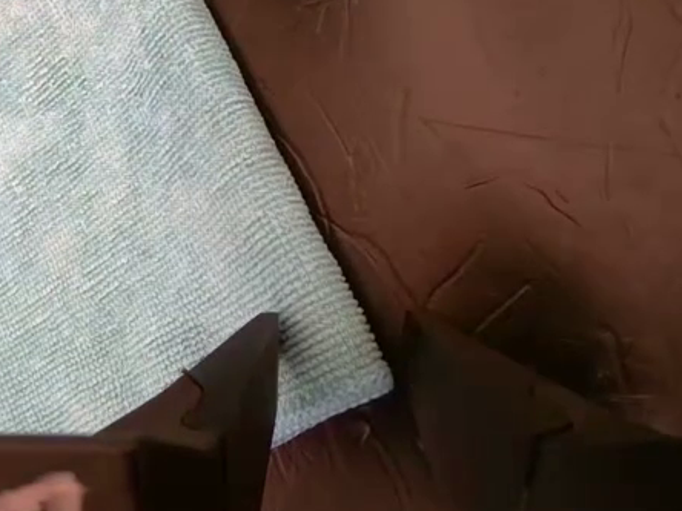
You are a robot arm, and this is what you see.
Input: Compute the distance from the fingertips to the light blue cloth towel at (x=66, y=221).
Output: 8.0 centimetres
